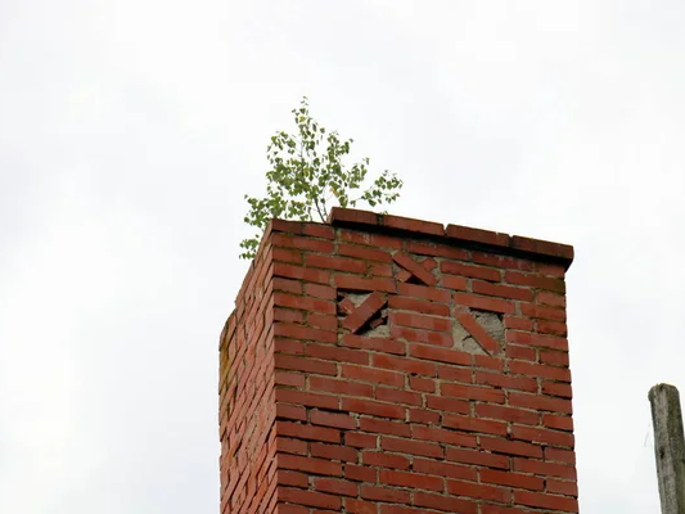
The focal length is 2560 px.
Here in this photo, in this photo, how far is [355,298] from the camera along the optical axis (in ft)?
33.3

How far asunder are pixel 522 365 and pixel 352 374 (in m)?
0.75

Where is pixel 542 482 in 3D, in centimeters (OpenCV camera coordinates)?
(78, 88, 994)

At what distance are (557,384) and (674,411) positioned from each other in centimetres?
104

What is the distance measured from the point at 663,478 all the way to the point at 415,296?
1531 mm

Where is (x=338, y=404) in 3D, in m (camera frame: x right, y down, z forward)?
(-0.01, 0.56, 9.79)

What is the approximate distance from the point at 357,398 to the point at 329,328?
1.06 ft

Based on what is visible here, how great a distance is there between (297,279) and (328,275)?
14 centimetres

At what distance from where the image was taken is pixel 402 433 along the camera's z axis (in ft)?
32.2

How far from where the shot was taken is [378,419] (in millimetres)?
9828

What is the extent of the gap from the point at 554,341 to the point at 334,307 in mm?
949

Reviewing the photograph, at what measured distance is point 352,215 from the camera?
10249 mm

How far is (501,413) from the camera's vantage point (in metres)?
10.0

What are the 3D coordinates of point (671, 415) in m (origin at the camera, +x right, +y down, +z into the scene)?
(1.19, 0.57, 9.22)

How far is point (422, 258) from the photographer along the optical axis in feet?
33.9

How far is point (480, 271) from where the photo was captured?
34.1 ft

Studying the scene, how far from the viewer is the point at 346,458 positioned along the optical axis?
31.8ft

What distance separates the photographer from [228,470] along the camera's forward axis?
1059cm
